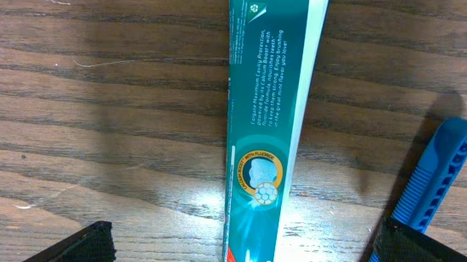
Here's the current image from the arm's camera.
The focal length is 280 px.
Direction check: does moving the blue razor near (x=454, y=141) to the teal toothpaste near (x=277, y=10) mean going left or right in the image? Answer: Left
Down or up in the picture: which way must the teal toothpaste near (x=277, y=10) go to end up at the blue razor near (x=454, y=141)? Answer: Down
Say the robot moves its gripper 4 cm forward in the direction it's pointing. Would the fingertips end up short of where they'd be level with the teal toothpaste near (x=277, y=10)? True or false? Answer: False
